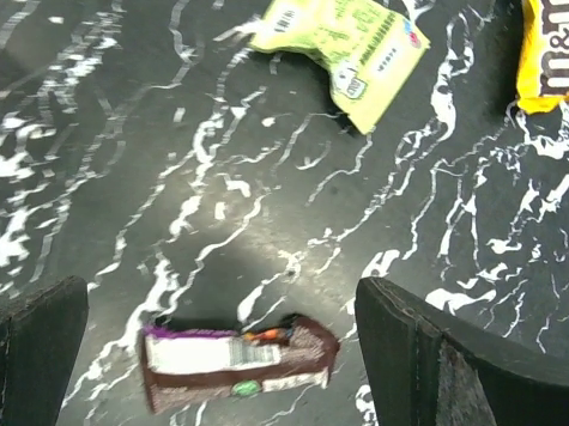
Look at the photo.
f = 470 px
the yellow packet at (557, 18) depth value ... 315 millimeters
the spot at (512, 108) depth estimate ... 343 millimeters
the spot at (419, 373) depth estimate ... 103 millimeters
extra camera distance the dark brown bar at (236, 361) compared to the spot at (454, 354) ... 186 millimeters
the green packet at (339, 37) depth (from camera) ... 302 millimeters
closest between the spot at (400, 389) and the spot at (484, 256) ... The spot at (400, 389)
